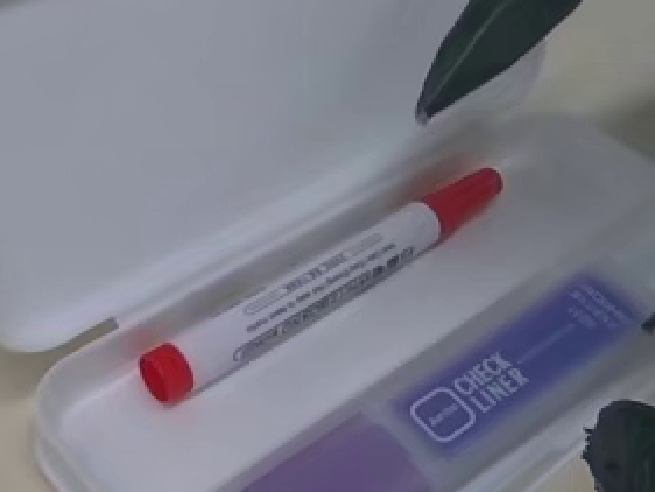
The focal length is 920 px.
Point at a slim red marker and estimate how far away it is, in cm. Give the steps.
Location: (355, 266)
Endpoints: (310, 258), (338, 307)
Span in the image = √((338 - 310)² + (307 - 258)²) = 56 px
Physical span ≈ 1.5 cm
Distance from the camera = focal length · physical span / span in the image = 920 · 1.5 / 56 = 24.6 cm
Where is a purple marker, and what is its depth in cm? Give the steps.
Location: (381, 467)
Endpoints: (412, 378), (478, 468)
Span in the image = √((478 - 412)² + (468 - 378)²) = 112 px
Physical span ≈ 2.5 cm
Distance from the camera = focal length · physical span / span in the image = 920 · 2.5 / 112 = 20.5 cm
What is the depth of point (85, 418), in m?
0.22
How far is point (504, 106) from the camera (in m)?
0.28
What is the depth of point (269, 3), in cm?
21.2
